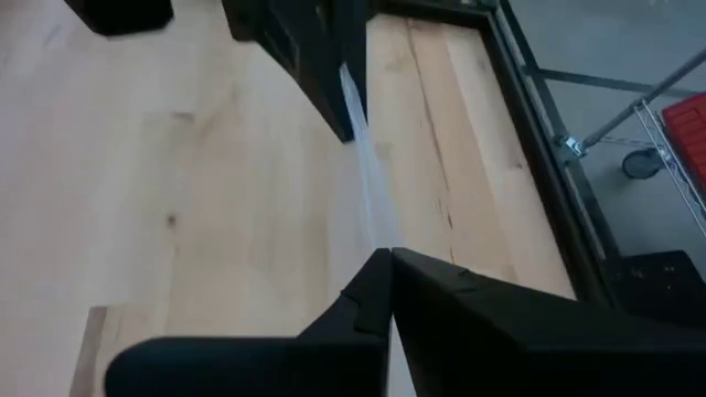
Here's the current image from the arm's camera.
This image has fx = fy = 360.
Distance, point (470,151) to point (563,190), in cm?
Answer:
My estimate is 9.2 cm.
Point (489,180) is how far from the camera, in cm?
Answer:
About 33.6 cm.
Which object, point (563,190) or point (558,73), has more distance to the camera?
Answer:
I'd go with point (558,73).
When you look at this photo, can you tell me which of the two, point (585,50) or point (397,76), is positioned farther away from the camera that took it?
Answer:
Point (585,50).
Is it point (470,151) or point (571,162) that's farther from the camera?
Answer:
Point (571,162) is more distant.
